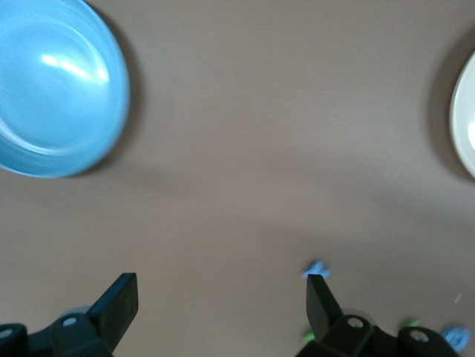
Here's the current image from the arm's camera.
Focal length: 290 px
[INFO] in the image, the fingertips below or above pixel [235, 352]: above
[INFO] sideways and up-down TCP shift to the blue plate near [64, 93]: 18.3 centimeters to the left, 14.6 centimeters up
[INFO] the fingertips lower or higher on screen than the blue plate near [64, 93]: lower
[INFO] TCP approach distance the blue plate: 16.3 centimeters
